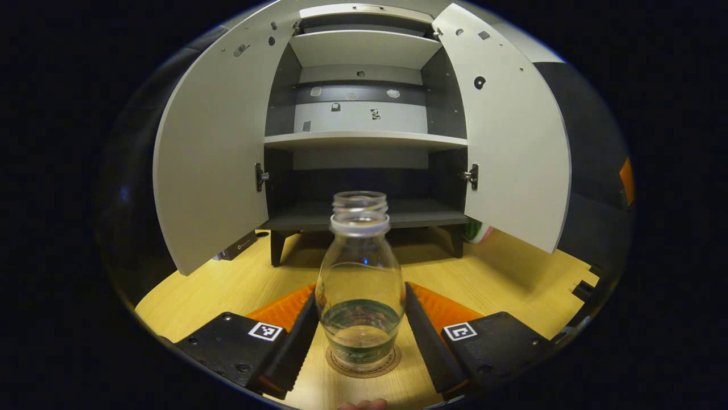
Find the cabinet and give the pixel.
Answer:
(364,142)

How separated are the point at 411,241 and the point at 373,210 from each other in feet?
1.61

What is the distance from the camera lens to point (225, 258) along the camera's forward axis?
1.262 feet

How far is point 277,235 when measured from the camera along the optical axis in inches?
14.94

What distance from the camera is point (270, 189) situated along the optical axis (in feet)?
1.22

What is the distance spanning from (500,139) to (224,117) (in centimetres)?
46.4

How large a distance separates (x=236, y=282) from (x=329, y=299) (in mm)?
351

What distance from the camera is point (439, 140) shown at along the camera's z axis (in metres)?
0.34

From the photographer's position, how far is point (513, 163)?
22.8 cm

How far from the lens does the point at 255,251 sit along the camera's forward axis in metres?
0.46

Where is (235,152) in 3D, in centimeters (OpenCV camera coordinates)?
(-20.2, -9.9, 22.3)

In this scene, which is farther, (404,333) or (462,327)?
(404,333)

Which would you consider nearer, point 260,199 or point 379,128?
point 260,199

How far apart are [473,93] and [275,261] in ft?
2.14

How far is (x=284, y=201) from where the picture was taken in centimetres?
47.9

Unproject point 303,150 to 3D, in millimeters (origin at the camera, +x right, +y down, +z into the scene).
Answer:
(-187, -203, 525)

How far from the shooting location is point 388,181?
615 millimetres

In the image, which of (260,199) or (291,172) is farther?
(291,172)
